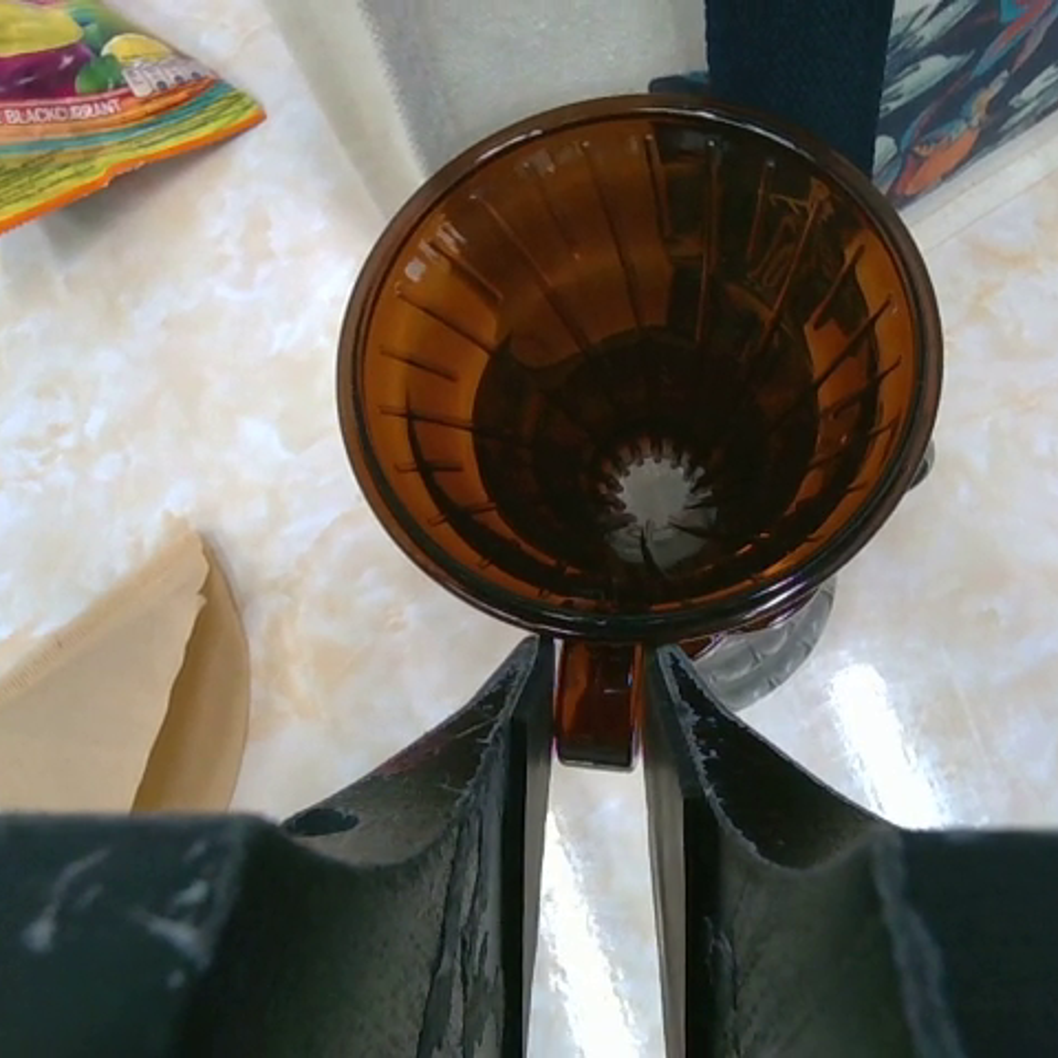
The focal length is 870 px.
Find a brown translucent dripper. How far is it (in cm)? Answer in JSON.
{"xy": [642, 347], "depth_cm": 19.9}
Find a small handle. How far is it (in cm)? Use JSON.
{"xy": [598, 682], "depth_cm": 14.3}
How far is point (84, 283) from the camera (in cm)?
37.1
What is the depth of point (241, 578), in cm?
32.9
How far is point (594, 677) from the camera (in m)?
0.143
